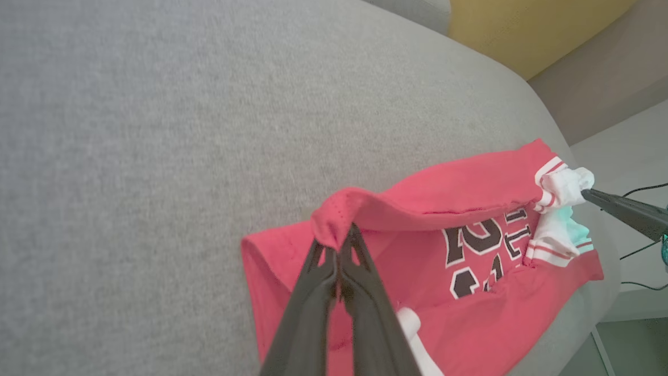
Q: Estimate the distance from the camera to the spot at pixel (190, 203). (in mm) Digits only.
A: 137
Q: distance from camera to the spot at pixel (494, 178) (mm)? Digits only.
A: 256
Q: whats closer to the camera the spot at pixel (106, 50) or the spot at pixel (219, 19)
A: spot at pixel (106, 50)
